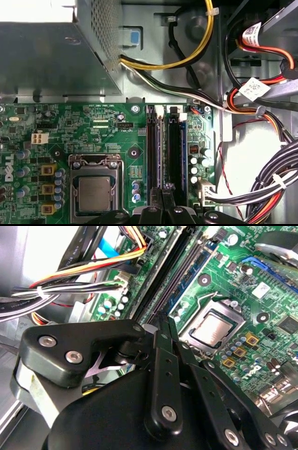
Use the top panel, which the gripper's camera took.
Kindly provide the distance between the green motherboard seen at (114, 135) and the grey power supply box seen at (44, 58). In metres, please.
0.117 metres.
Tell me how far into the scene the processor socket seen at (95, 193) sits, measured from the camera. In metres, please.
0.190 metres.
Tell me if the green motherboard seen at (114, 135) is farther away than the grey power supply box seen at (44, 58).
Yes.
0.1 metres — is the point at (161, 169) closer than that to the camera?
No.
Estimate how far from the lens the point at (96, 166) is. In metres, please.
0.193 metres.
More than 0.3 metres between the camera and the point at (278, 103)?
No.
